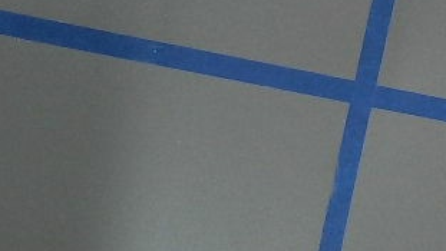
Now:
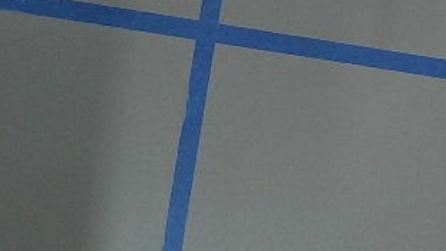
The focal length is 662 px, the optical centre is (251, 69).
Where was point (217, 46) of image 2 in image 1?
[373, 112]
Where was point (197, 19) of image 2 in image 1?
[353, 79]
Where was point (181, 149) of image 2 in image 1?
[327, 227]
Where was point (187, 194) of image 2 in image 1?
out of view
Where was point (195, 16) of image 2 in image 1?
[351, 76]
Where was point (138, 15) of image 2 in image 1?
[287, 72]
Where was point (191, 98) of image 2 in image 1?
[342, 169]
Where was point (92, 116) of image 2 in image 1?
[229, 187]
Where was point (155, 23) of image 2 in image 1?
[306, 83]
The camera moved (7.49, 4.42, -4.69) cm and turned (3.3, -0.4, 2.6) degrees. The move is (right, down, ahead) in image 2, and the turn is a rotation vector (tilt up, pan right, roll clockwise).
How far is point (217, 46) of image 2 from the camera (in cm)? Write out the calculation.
Match in image 1: (373, 112)
Lens distortion: small
Corrected for the turn = (373, 112) rotated by (-3.3, 0.4, -2.6) degrees = (381, 145)
Parallax in x = 381 - 217 = 164 px
Pixels from centre = 381 - 251 = 130 px
Depth = (focal length * move right - pixels from centre * move ahead) / parallax = (662 * 7.49 - 130 * (-4.69)) / 164 = (4958.38 - (-609.7)) / 164 = 5568.08 / 164 = 34.0 cm
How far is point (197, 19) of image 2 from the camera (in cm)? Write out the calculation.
Match in image 1: (353, 79)
Lens distortion: small
Corrected for the turn = (353, 79) rotated by (-3.3, 0.4, -2.6) degrees = (359, 112)
Parallax in x = 359 - 197 = 162 px
Pixels from centre = 359 - 251 = 108 px
Depth = (focal length * move right - pixels from centre * move ahead) / parallax = (662 * 7.49 - 108 * (-4.69)) / 162 = (4958.38 - (-506.52)) / 162 = 5464.9 / 162 = 33.7 cm
